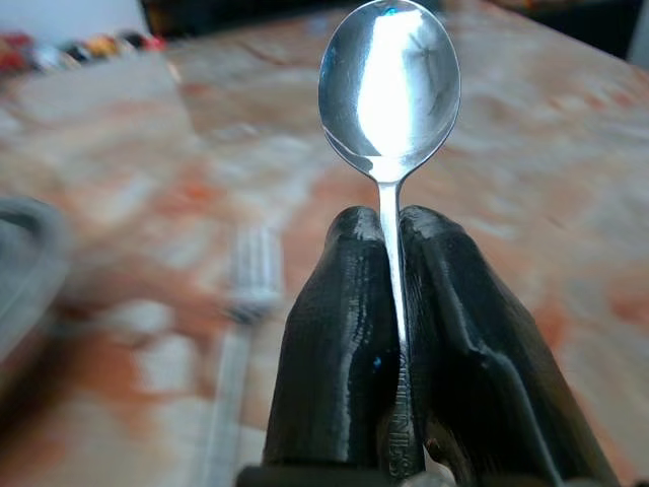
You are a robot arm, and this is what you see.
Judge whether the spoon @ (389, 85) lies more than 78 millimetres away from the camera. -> Yes
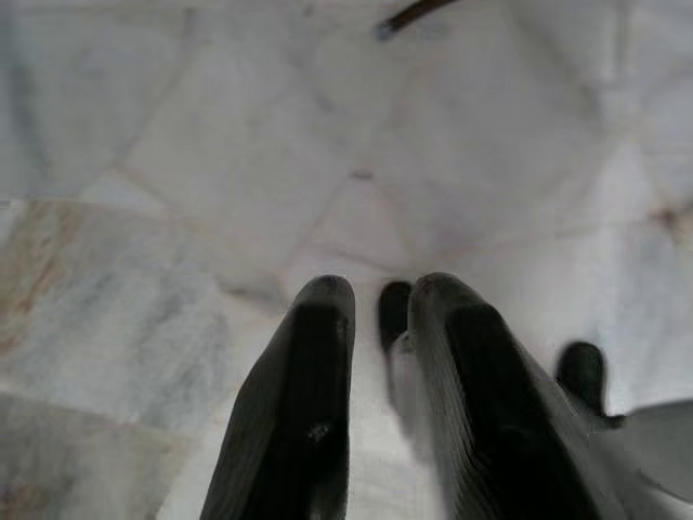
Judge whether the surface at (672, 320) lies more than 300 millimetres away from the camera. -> Yes
